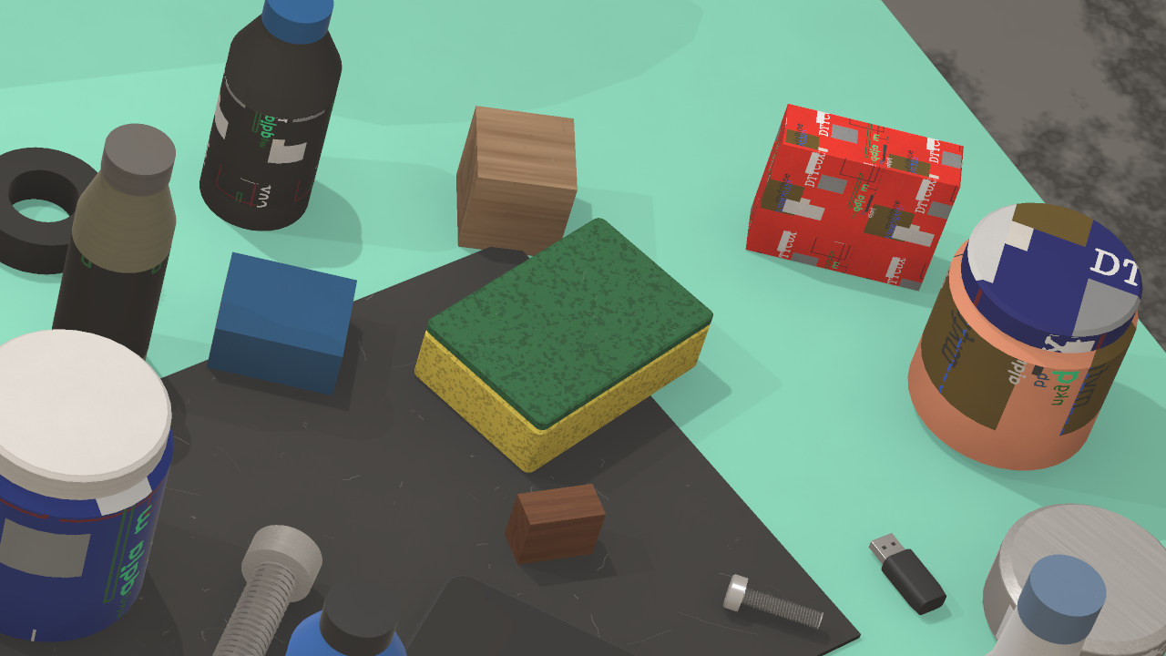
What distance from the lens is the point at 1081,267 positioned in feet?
6.761

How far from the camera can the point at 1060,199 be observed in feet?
11.488

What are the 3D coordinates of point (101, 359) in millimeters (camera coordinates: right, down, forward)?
(-196, 13, 1878)

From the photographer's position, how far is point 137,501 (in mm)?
1857

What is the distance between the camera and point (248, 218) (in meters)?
2.092

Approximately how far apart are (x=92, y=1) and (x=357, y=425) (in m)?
0.279

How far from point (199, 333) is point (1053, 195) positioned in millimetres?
1551

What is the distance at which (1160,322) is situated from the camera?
11.268 feet

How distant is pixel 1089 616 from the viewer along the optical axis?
68.32 inches

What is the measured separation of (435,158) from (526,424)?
7.56 inches

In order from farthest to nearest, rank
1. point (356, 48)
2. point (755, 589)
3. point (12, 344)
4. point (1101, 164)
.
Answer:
point (1101, 164) > point (356, 48) > point (755, 589) > point (12, 344)

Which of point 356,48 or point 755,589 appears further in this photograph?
point 356,48

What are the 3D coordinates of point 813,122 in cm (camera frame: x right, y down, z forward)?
(10.6, -9.4, 212.0)

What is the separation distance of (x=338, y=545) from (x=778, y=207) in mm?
291

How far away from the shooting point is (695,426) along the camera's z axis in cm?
207.5

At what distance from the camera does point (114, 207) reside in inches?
76.20

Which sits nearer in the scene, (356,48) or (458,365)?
(458,365)
